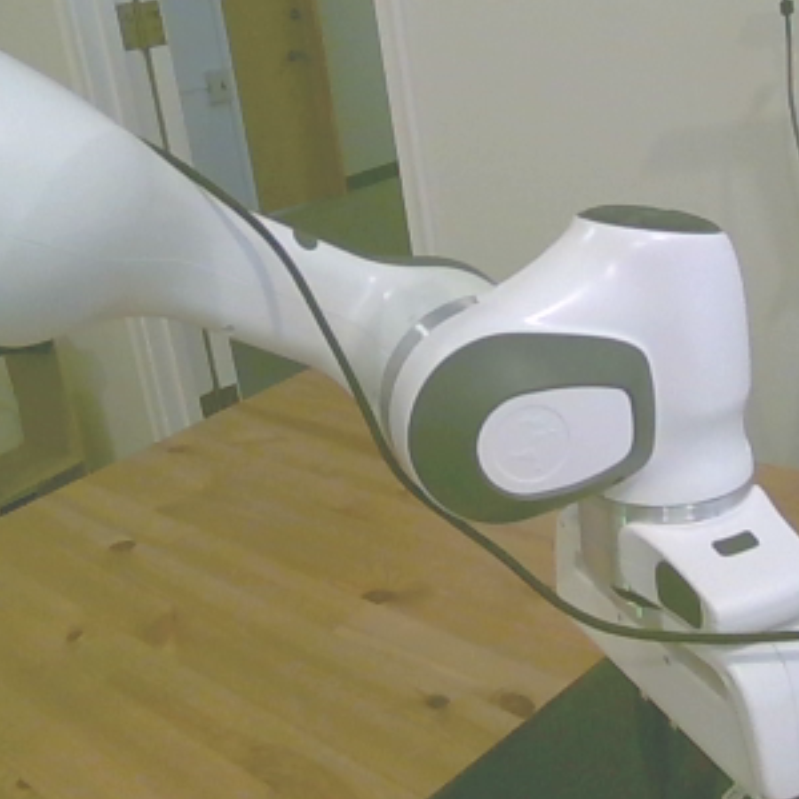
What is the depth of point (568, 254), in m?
0.463
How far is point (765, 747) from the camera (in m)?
0.437
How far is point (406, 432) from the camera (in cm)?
43.6
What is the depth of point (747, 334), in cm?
48.1
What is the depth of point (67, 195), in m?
0.370
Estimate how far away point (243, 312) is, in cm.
50.6
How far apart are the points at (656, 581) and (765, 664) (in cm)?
5.6
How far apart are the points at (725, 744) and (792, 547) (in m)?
0.094
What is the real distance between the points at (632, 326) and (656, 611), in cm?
14.7
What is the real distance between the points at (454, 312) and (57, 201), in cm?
17.2
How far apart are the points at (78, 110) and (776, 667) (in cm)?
35.9
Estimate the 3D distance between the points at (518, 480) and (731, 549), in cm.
10.8
